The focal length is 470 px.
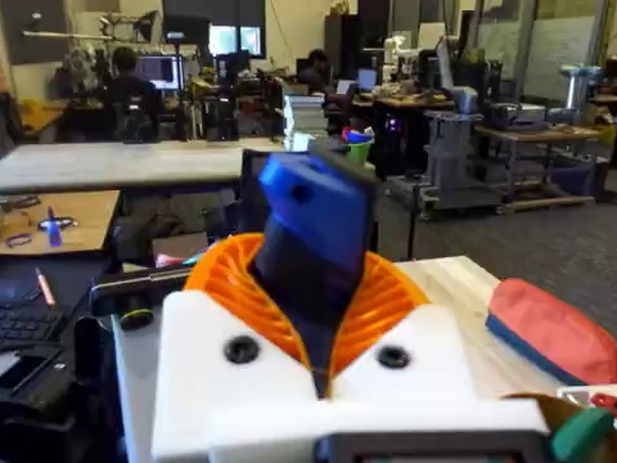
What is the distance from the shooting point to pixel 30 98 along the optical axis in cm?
495.3

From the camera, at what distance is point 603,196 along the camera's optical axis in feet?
15.23

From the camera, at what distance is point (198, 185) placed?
2.25 m

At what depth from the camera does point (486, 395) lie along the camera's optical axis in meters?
0.66

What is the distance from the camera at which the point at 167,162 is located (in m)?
2.44

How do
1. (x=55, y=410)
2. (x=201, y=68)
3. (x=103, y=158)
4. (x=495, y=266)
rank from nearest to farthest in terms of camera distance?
(x=55, y=410)
(x=103, y=158)
(x=495, y=266)
(x=201, y=68)

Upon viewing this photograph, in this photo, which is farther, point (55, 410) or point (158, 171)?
point (158, 171)

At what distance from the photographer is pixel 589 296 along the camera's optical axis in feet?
9.34

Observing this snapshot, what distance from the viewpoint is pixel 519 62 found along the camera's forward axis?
530.9cm

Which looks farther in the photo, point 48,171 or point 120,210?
point 48,171

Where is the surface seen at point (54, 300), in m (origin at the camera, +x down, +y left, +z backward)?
(0.123, 0.452, -0.846)

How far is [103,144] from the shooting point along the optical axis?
284.0 centimetres

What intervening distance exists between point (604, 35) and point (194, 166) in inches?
197.66

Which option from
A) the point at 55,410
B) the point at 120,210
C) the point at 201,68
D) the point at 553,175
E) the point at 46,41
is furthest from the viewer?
the point at 46,41

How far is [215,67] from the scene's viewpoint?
4928mm

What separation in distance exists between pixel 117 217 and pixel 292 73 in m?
4.49

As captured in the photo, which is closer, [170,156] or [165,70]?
[170,156]

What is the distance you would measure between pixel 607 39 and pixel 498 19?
120.7cm

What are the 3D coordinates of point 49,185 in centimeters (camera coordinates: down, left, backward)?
(-19.7, 111.3, -203.3)

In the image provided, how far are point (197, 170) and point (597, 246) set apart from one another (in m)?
3.07

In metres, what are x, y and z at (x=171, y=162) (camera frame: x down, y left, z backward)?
(-0.358, 0.709, -2.444)

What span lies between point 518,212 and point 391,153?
1.38m

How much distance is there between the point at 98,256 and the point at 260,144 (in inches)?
62.18
